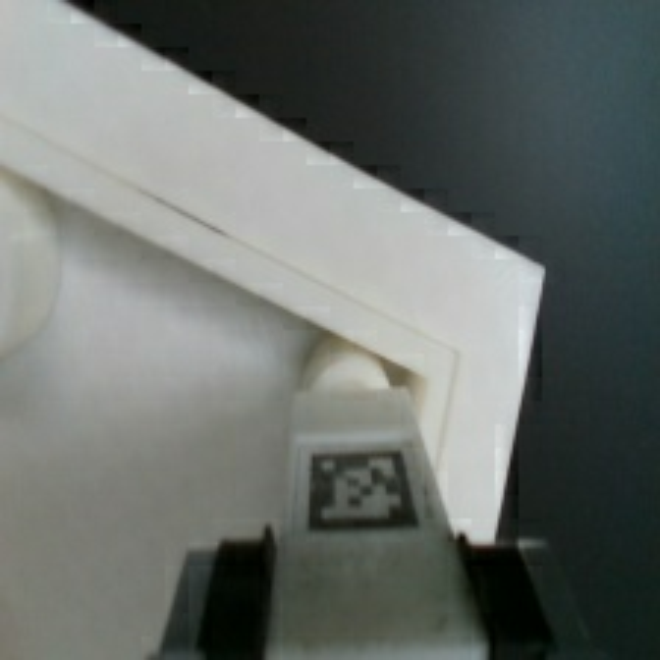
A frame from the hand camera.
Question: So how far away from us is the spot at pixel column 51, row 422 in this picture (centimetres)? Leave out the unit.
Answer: 15.5

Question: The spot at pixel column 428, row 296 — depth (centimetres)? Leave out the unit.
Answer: 13.2

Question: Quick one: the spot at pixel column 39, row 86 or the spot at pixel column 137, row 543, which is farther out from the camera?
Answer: spot at pixel column 137, row 543

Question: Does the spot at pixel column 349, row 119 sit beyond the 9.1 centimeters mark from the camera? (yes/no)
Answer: Yes

